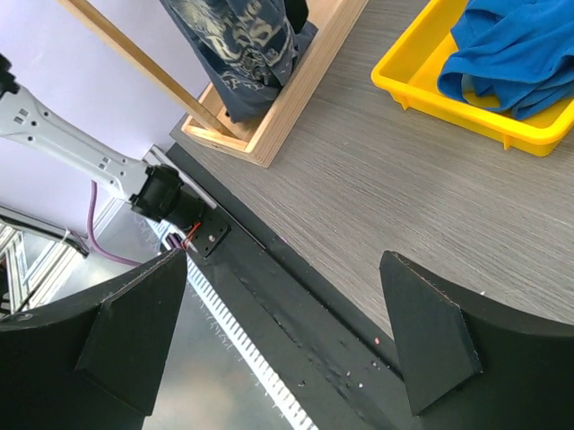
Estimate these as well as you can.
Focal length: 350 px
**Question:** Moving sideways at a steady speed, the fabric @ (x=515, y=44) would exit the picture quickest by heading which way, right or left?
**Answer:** Right.

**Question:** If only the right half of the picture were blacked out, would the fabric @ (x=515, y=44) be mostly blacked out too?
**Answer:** Yes.

